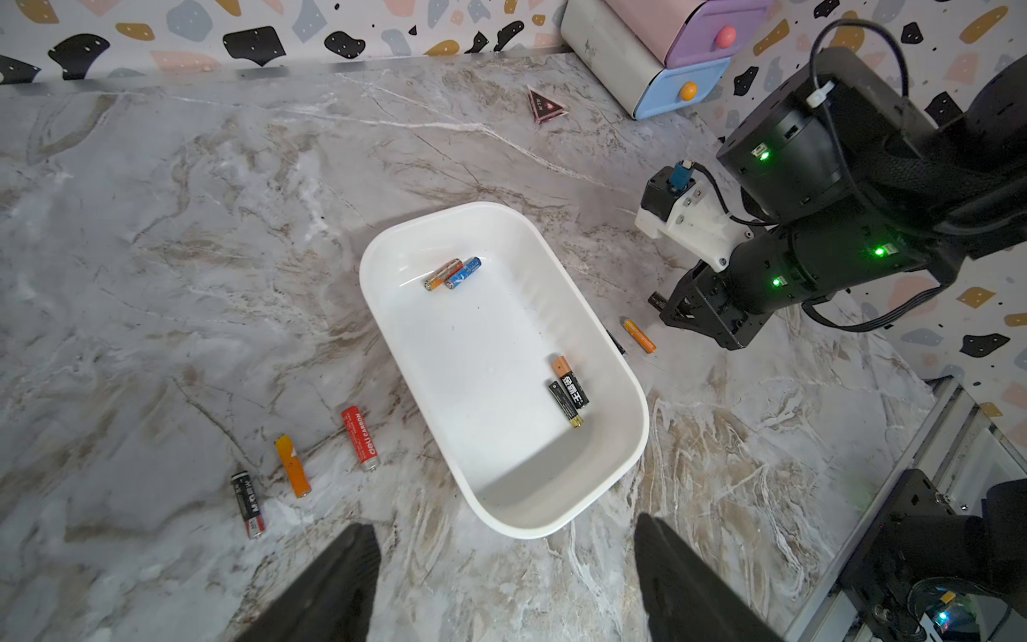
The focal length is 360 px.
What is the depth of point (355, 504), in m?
0.266
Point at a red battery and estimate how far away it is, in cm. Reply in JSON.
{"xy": [351, 415], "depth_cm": 27.6}
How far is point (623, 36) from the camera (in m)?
0.510
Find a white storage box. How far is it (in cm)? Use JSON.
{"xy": [476, 339], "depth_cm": 34.2}
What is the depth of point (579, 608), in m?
0.280
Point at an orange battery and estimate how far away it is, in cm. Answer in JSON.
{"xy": [286, 451], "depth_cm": 25.9}
